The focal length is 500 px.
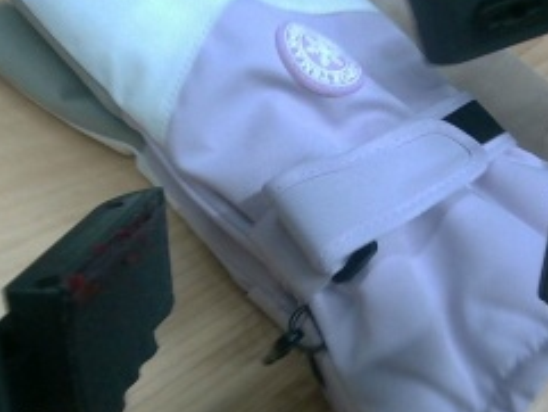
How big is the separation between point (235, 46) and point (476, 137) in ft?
0.269

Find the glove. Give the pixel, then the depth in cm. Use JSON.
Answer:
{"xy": [285, 158], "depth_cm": 14.2}

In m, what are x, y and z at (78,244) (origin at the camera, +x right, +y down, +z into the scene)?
(-0.030, 0.006, 0.078)

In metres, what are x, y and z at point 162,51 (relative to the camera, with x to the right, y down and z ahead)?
(-0.033, -0.047, 0.151)

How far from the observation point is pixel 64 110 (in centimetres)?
19.0

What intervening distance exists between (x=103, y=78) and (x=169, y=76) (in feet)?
0.077

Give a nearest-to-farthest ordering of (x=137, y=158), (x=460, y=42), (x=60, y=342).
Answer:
(x=60, y=342) → (x=460, y=42) → (x=137, y=158)

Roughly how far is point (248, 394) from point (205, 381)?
0.048 ft

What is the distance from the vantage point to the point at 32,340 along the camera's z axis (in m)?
0.068

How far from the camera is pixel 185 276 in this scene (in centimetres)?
18.1

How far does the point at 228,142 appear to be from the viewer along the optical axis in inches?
5.76

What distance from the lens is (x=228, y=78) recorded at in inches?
5.81

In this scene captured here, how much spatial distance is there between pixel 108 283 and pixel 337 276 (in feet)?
0.230

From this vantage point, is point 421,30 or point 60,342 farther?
point 421,30

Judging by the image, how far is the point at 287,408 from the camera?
0.162 m

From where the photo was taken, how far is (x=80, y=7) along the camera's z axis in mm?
160

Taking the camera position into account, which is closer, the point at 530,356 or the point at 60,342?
the point at 60,342

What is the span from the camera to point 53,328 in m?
0.067
